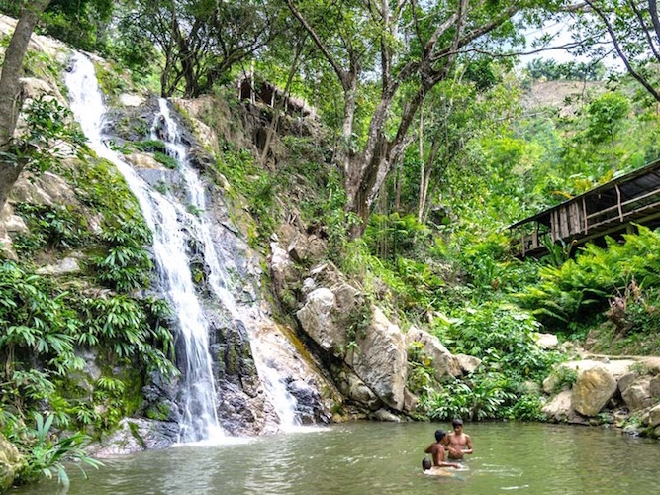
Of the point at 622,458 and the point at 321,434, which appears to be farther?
the point at 321,434

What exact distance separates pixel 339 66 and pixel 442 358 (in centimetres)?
854

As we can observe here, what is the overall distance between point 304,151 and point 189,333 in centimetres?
1252

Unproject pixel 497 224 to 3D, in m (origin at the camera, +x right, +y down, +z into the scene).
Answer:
(7.77, -1.08, 25.21)

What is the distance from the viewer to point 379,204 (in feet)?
77.0

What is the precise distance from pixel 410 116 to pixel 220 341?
8028mm

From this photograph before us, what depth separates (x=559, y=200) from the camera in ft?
83.4

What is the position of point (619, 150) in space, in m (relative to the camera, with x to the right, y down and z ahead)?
(14.31, -4.76, 26.78)

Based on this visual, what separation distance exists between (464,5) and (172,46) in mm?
10231

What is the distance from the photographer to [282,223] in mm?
16056

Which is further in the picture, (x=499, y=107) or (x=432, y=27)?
(x=499, y=107)

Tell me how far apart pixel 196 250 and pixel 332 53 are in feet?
29.2

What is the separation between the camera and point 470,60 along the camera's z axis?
21072 mm

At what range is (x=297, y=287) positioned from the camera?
13457 millimetres

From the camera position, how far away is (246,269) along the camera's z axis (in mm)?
13366

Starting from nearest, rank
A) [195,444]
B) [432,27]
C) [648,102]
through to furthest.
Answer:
[195,444], [648,102], [432,27]

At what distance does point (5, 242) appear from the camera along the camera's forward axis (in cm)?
806

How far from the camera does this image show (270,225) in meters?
15.5

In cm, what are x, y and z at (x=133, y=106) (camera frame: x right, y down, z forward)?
(-581, -416, 1595)

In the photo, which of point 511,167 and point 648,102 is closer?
point 648,102

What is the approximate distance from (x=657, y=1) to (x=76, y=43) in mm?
17492

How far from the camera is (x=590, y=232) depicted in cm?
1925

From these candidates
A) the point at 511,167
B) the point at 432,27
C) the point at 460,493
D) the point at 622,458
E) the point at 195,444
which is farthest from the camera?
the point at 511,167
